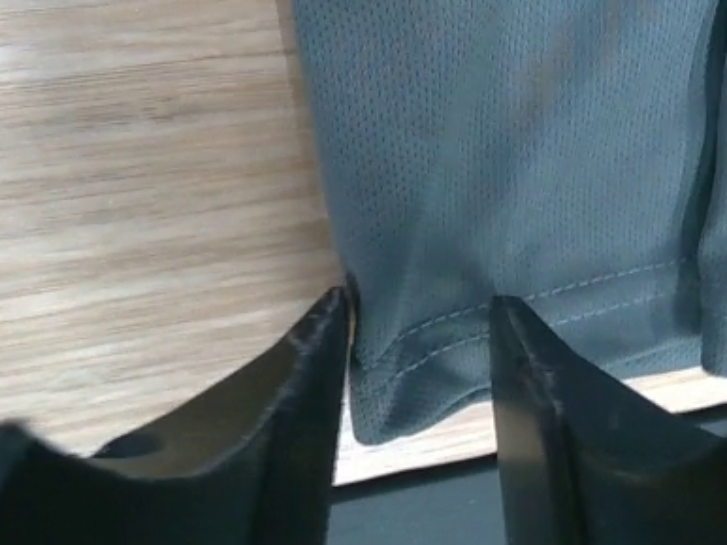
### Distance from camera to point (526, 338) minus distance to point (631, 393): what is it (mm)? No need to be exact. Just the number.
25

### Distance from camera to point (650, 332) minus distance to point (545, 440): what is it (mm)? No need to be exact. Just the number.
79

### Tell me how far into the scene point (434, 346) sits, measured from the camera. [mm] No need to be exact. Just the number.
157

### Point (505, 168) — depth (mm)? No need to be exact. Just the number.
144

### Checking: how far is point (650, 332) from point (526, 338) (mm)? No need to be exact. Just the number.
61

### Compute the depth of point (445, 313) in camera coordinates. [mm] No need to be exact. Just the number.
155

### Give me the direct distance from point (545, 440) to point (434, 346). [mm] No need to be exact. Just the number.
71

